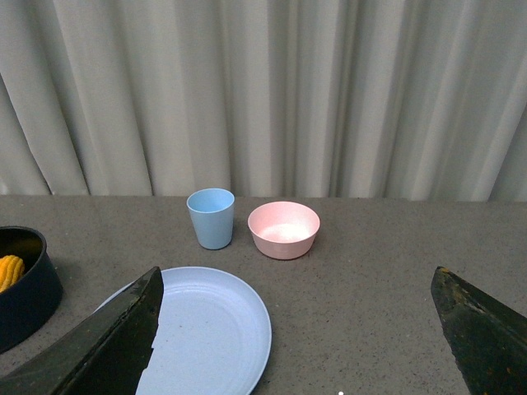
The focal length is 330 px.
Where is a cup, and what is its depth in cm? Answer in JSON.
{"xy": [206, 222], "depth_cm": 51.6}
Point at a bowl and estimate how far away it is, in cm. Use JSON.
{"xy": [284, 226], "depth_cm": 60.1}
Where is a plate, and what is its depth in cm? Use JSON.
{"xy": [211, 346], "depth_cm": 38.6}
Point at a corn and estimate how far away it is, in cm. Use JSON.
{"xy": [11, 265], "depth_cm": 46.2}
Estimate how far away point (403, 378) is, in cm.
35.7
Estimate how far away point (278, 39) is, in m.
0.575
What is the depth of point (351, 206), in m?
0.677
